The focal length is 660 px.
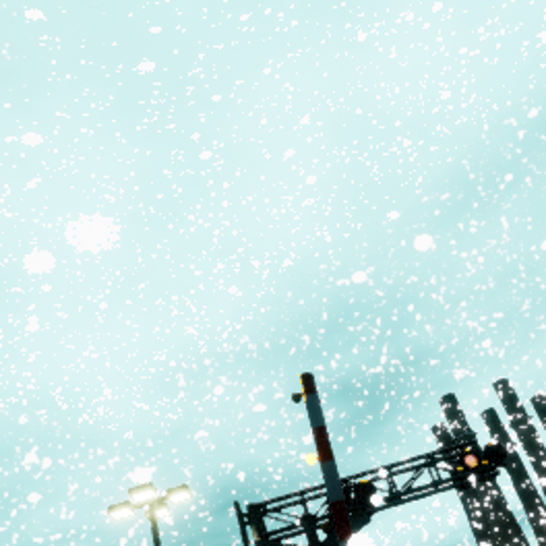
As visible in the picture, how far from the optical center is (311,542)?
9.56 metres

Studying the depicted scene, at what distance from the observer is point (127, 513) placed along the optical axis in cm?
1987

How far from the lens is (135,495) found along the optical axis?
1895cm

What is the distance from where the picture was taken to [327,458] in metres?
10.4
